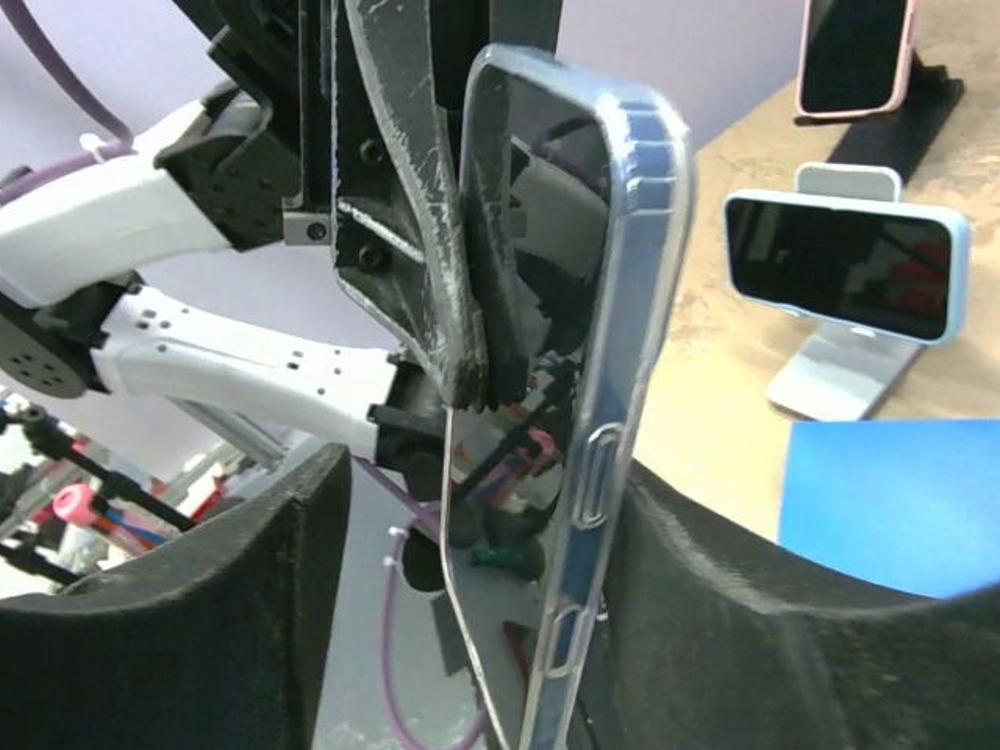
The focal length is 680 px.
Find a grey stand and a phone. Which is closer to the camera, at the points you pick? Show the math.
Grey stand: at (842, 371), depth ~ 43.7 cm
Phone: at (852, 261), depth ~ 38.2 cm
Comparison: 38.2 < 43.7
Closer to the camera: phone
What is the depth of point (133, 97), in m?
0.567
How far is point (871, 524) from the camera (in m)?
0.365
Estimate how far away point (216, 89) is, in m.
0.327
